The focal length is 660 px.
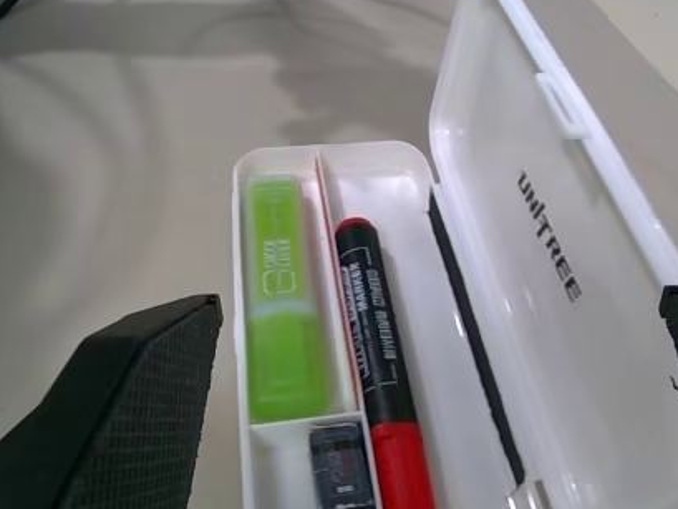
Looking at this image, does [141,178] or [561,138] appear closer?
[561,138]

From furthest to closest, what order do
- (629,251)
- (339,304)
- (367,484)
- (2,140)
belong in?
(2,140), (339,304), (367,484), (629,251)

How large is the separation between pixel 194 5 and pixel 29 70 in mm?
107

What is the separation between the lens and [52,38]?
37.4 centimetres

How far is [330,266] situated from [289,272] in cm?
1.9

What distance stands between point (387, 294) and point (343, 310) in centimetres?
1.7

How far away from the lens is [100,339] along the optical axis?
0.260 ft

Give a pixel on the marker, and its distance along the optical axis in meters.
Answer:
(380, 365), 0.213 meters

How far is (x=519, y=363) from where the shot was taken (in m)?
0.217

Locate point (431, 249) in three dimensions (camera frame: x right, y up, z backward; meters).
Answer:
(0.039, 0.002, -0.268)

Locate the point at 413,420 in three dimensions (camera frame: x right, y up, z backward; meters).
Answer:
(0.024, -0.052, -0.202)

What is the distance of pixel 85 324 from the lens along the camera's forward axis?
0.796 ft

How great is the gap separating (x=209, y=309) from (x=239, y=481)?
120mm

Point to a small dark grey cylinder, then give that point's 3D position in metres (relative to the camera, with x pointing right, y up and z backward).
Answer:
(340, 483), at (0.001, -0.066, -0.186)

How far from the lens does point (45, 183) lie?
29.4 centimetres

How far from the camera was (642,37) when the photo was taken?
1.335ft

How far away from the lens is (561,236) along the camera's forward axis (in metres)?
0.184

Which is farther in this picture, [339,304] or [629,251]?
[339,304]

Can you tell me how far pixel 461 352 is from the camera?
0.766 ft
